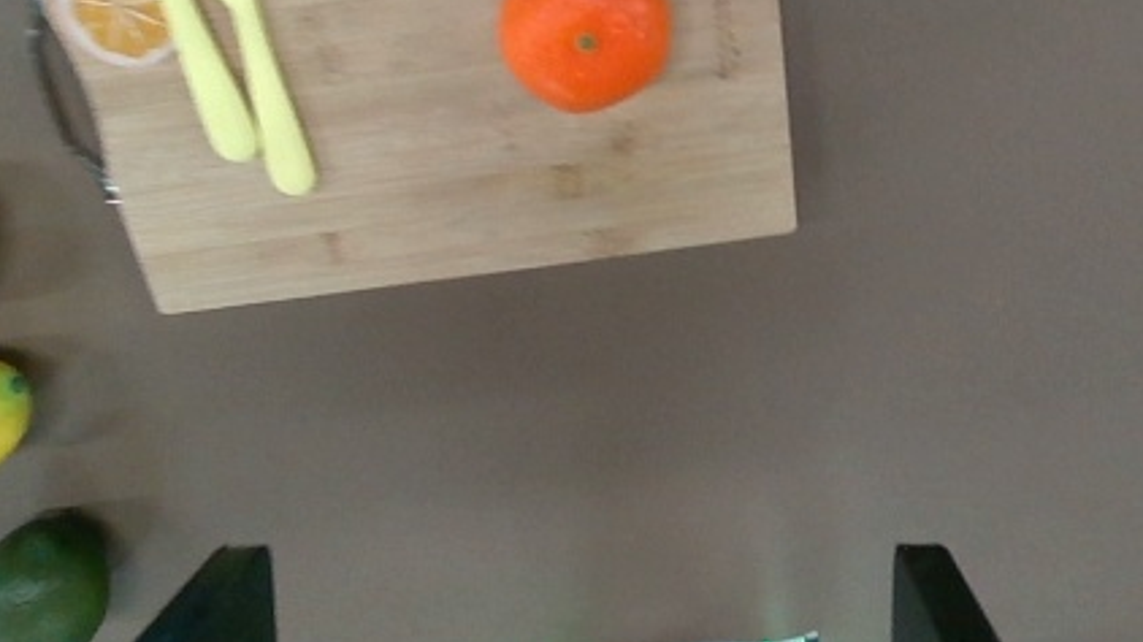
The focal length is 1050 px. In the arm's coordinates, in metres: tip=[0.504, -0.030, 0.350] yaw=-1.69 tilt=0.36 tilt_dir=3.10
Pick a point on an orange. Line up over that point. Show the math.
Orange: at (586, 25)
Going straight down, the gripper lands at: (602, 15)
Offset right in the image ≈ -0.007 m
Offset up in the image ≈ -0.004 m
Image right, in the arm's axes = (cos(yaw), sin(yaw)) = (cos(-1.69), sin(-1.69)) = (-0.119, -0.993)
Image up, in the arm's axes = (-sin(yaw), cos(yaw)) = (0.993, -0.119)
Move = offset right × image right + offset up × image up = -0.007 × (-0.119, -0.993) + (-0.004) × (0.993, -0.119) = (-0.003, 0.007) m
New position = tip + move = (0.504, -0.030) + (-0.003, 0.007) = (0.501, -0.023) m
Distance to move = √((-0.003)² + 0.007²) = 0.008 m
Already lined up (within 0.02 m)? 0.008 < 0.02, so yes
